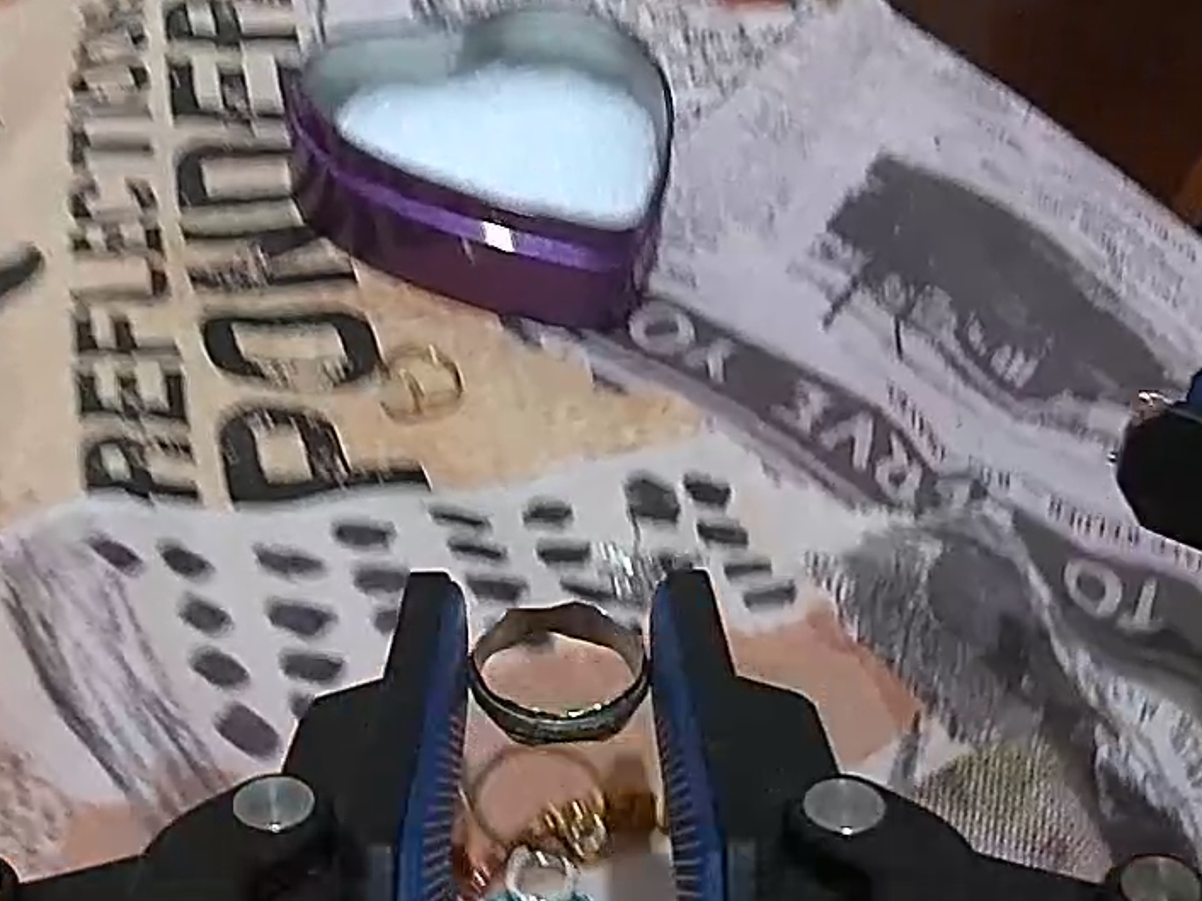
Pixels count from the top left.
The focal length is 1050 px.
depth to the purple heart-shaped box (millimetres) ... 241
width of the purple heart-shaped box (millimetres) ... 93
